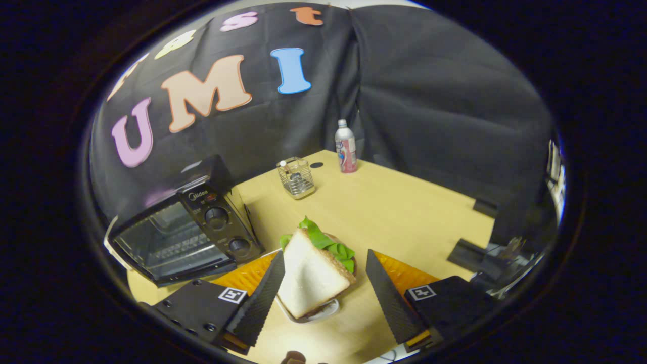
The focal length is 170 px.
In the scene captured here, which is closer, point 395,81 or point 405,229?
point 405,229

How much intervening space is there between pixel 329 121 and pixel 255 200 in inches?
23.95

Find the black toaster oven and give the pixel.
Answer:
[184,235]

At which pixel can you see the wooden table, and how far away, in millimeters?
(404, 212), 334 millimeters

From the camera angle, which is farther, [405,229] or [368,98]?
[368,98]

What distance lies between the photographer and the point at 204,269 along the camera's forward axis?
21.3 cm

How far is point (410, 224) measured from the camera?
30.0 cm

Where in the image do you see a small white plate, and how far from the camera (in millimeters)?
(324, 312), 150 millimeters

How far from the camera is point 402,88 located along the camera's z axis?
656mm

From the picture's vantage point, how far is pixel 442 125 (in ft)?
2.029

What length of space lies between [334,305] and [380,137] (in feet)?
3.257

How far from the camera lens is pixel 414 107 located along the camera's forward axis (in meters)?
0.678

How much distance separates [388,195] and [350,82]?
0.813m

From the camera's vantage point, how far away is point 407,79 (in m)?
0.598

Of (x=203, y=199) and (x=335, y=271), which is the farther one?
(x=203, y=199)

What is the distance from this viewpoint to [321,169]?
0.616 m

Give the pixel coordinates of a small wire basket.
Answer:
(296,178)

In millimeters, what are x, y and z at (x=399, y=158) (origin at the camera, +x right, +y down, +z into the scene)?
(433, -207, 923)

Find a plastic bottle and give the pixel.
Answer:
(345, 147)

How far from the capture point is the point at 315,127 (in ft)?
2.556

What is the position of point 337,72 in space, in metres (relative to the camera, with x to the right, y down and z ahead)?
(0.055, -0.727, 0.692)

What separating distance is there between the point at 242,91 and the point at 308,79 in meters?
0.333
